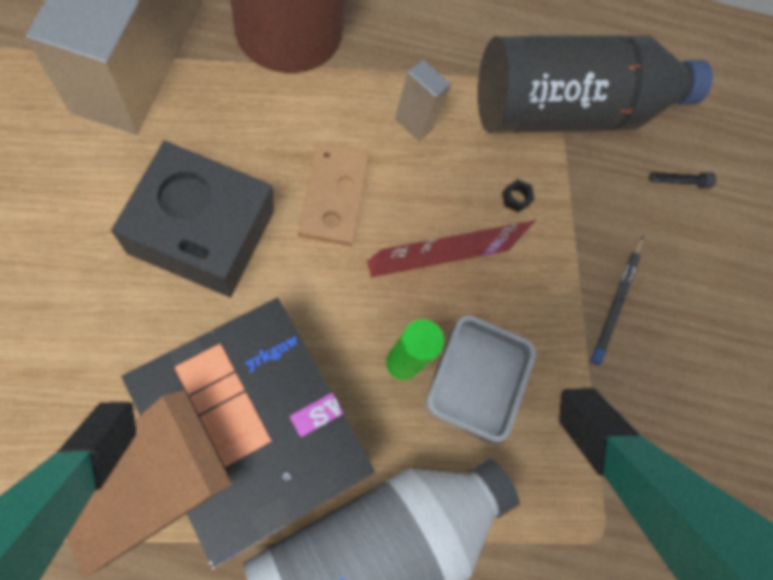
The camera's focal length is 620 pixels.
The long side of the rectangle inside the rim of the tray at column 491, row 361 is 6.3 centimeters.
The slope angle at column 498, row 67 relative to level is 90 deg.
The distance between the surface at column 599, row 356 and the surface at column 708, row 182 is 16.1 centimeters.
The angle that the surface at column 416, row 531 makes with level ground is 11 deg.
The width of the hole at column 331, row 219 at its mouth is 1.3 centimeters.
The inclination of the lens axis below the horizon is 70 deg.
